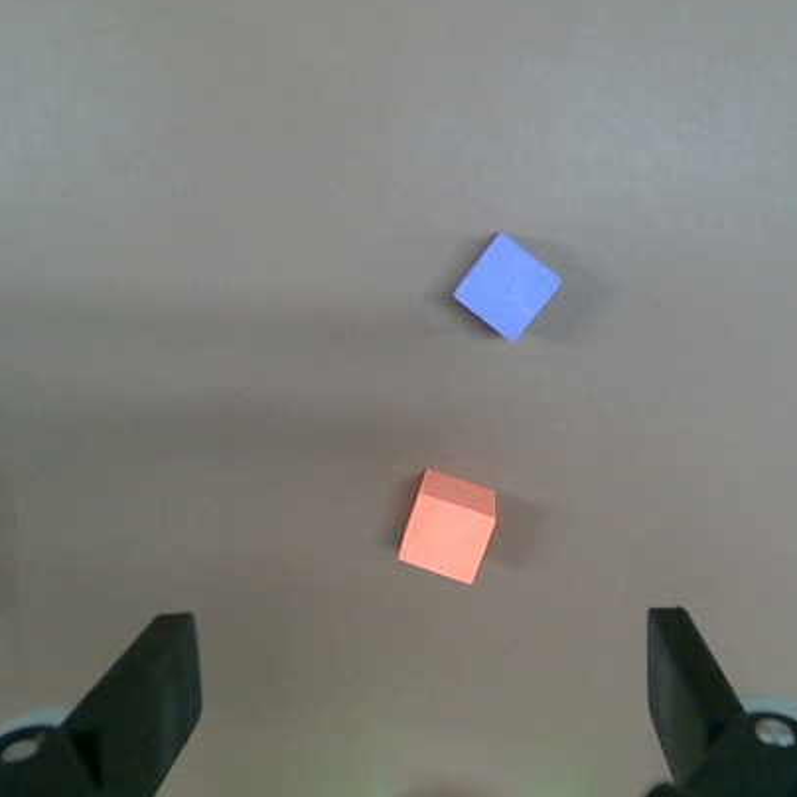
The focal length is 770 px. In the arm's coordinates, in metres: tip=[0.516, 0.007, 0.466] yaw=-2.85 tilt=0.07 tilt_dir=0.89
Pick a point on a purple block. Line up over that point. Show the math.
Purple block: at (507, 285)
Going straight down, the gripper lands at: (490, 326)
Gap right in the image ≈ 0.015 m
Gap up in the image ≈ 0.038 m
Image right, in the arm's axes = (cos(yaw), sin(yaw)) = (cos(-2.85), sin(-2.85)) = (-0.958, -0.287)
Image up, in the arm's axes = (-sin(yaw), cos(yaw)) = (0.287, -0.958)
Move = gap right * image right + gap up * image up = 0.015 * (-0.958, -0.287) + 0.038 * (0.287, -0.958) = (-0.003, -0.041) m
Goal = tip + move = (0.516, 0.007) + (-0.003, -0.041) = (0.513, -0.034) m
Distance to move = sqrt((-0.003)^2 + (-0.041)^2) = 0.041 m
Lined up before the move (within 0.02 m)? 0.041 >= 0.02, so no
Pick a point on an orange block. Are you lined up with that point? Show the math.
Orange block: at (456, 511)
Going straight down, the gripper lands at: (490, 326)
Gap right in the image ≈ -0.026 m
Gap up in the image ≈ -0.139 m
Image right, in the arm's axes = (cos(yaw), sin(yaw)) = (cos(-2.85), sin(-2.85)) = (-0.958, -0.287)
Image up, in the arm's axes = (-sin(yaw), cos(yaw)) = (0.287, -0.958)
Move = gap right * image right + gap up * image up = -0.026 * (-0.958, -0.287) + (-0.139) * (0.287, -0.958) = (-0.015, 0.141) m
Goal = tip + move = (0.516, 0.007) + (-0.015, 0.141) = (0.501, 0.148) m
Distance to move = sqrt((-0.015)^2 + 0.141^2) = 0.142 m
Lined up (within 0.02 m)? 0.142 >= 0.02, so no
